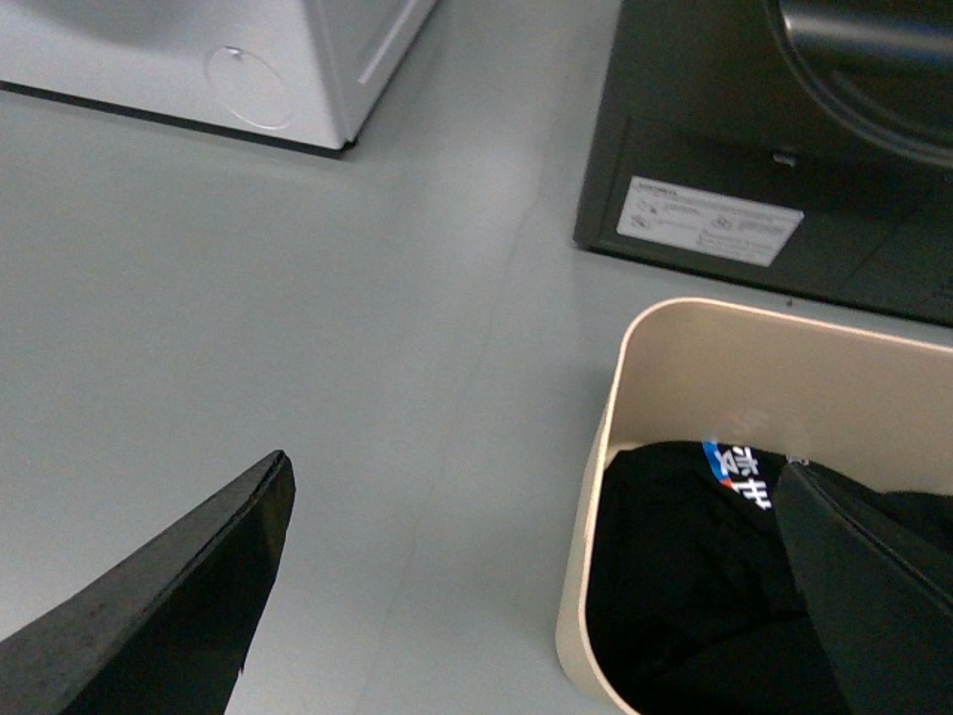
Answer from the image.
### remaining TCP advance to the garment at (670, 583) (mm)? Roughly is fine.
236 mm

### Please state the horizontal and vertical adjustment that aligns the gripper's axis with the garment at (670, 583). (Unit: mm) Roughly is fine.
143 mm to the right, 311 mm down

